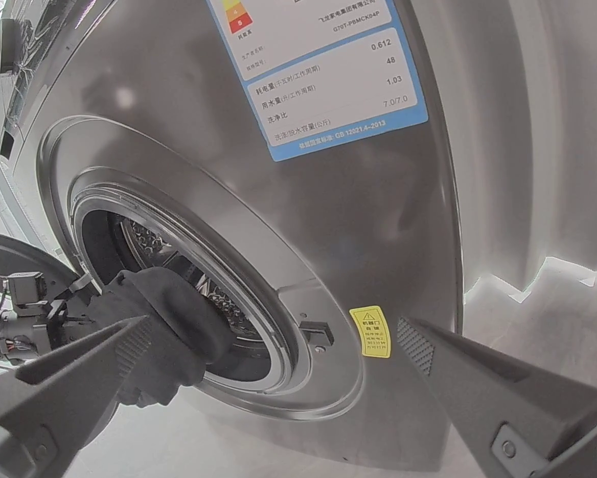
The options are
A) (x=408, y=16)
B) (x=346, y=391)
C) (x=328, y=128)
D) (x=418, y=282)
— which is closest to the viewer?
(x=408, y=16)

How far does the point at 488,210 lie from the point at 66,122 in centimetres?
75.3

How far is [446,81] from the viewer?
0.400 meters

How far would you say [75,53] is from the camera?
108 millimetres

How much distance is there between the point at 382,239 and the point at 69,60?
224mm

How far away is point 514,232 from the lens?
1.728 ft

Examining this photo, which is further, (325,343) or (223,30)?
(325,343)

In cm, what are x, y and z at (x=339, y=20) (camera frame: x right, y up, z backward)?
(1.6, 7.4, -7.1)

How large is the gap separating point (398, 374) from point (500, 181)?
520 mm

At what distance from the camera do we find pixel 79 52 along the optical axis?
4.19 inches

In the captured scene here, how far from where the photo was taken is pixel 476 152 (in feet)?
1.590

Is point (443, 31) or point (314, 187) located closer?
point (314, 187)

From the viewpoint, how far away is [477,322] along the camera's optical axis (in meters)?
0.595

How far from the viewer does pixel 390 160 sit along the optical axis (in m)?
0.098

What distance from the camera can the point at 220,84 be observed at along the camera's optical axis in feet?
0.325

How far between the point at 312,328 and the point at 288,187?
0.119 meters

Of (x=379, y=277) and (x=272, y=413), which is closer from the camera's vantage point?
(x=379, y=277)

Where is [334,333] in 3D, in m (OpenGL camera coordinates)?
(0.026, -0.067, -0.189)

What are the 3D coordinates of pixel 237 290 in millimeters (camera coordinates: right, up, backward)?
(-44, -39, -193)

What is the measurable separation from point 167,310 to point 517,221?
681 mm

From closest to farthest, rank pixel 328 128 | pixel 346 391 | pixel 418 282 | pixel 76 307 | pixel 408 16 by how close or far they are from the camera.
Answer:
pixel 408 16
pixel 328 128
pixel 418 282
pixel 346 391
pixel 76 307

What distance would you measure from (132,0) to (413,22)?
130 millimetres

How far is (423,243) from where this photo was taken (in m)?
0.116
